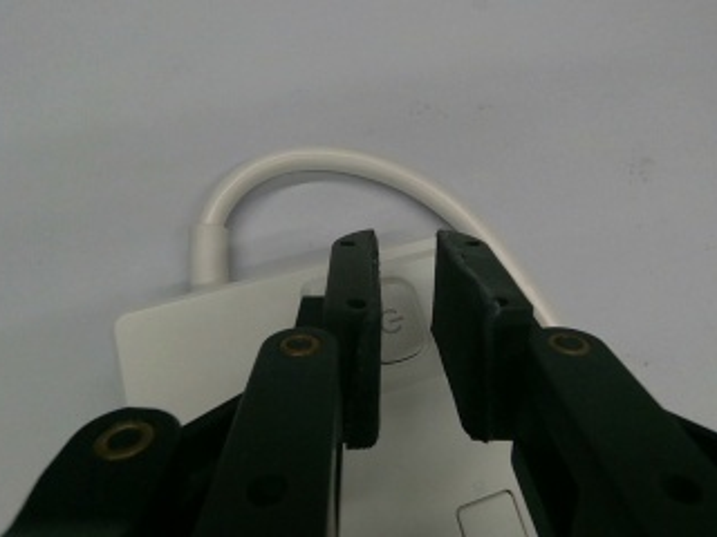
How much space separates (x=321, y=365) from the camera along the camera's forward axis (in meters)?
0.07

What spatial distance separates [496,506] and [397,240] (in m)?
0.08

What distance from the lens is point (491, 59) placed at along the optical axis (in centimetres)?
16.9

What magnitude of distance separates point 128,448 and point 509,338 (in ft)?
0.18

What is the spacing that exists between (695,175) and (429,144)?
95 millimetres

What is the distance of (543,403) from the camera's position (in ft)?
0.22

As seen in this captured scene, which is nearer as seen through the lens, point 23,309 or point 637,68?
point 23,309

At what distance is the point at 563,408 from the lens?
0.06m

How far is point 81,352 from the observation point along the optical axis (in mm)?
130

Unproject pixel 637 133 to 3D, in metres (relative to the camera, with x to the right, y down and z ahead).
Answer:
(0.098, -0.048, 0.167)

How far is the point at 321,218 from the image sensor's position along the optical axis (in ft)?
0.48

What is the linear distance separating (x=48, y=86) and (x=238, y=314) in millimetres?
100

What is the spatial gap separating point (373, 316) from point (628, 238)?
0.385 ft

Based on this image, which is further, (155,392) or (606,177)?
(606,177)

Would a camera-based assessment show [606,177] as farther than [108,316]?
Yes

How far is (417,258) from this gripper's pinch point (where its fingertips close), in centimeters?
1.1

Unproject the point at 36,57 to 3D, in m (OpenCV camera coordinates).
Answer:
(-0.099, -0.065, 0.151)

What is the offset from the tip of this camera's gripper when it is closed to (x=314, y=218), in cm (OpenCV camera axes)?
(-2.6, -2.3, 3.3)

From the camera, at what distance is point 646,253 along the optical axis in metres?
0.15

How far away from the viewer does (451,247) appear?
94 millimetres

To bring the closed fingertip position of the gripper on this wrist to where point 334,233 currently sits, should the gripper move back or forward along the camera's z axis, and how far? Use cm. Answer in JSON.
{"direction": "forward", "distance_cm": 3.2}

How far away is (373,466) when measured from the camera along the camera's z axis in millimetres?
107

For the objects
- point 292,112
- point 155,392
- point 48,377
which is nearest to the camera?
point 155,392

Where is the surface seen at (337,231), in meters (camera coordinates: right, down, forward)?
(-0.006, -0.011, 0.146)

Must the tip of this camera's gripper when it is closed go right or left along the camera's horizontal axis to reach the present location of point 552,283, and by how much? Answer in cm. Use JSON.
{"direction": "right", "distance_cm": 4.7}

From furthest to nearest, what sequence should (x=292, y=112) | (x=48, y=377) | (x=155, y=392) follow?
(x=292, y=112) > (x=48, y=377) > (x=155, y=392)

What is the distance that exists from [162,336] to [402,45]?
123mm
